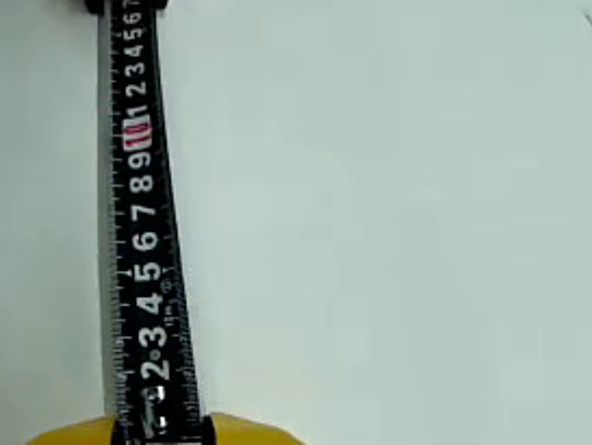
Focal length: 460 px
between the blade near (139, 211) and the spot at pixel (436, 126) which is further from camera
spot at pixel (436, 126)
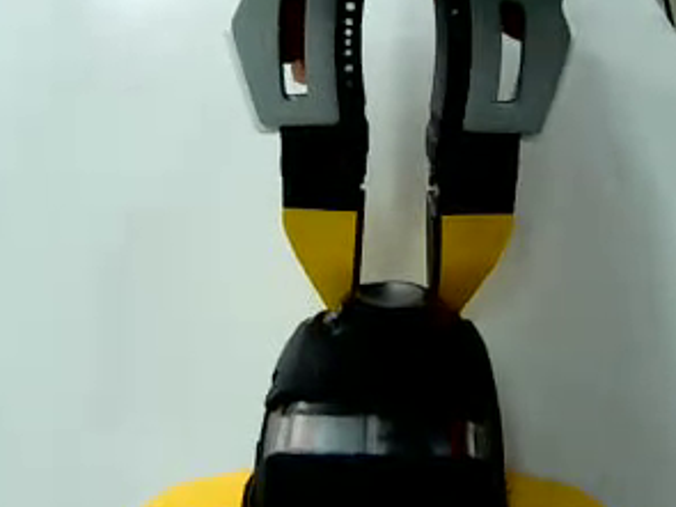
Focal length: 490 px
between the spot at pixel (115, 53) and the black tape measure near (372, 492) which is further from camera
spot at pixel (115, 53)
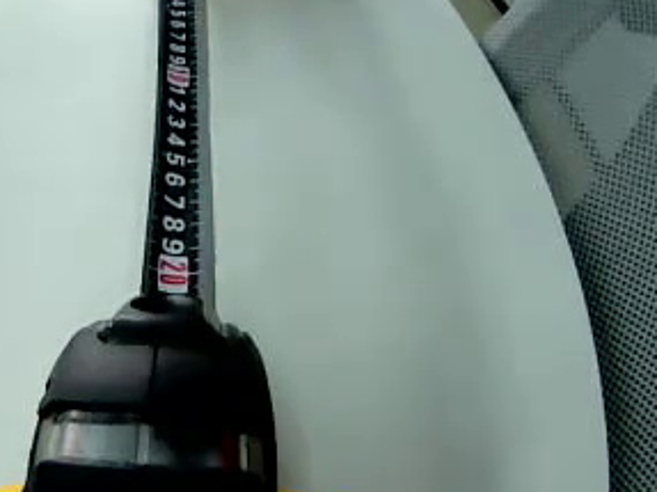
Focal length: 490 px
between the tape measure near (147, 472) and the blade near (175, 154) which is further from camera
blade
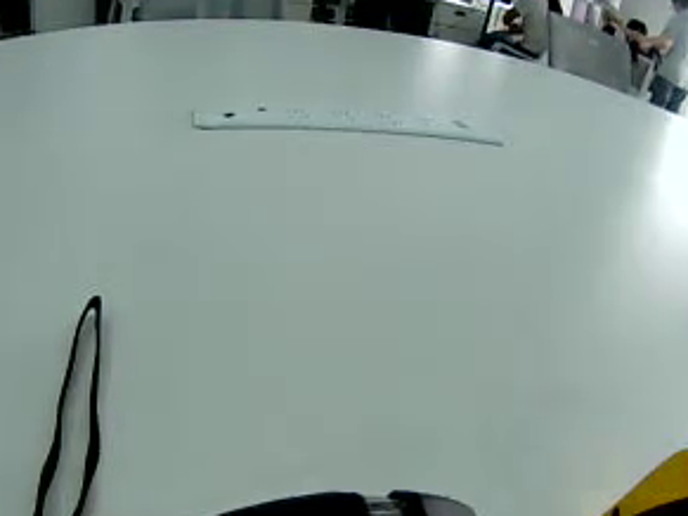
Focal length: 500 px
between the spot at pixel (31, 3) and the spot at pixel (209, 55) which is further from camera
spot at pixel (31, 3)
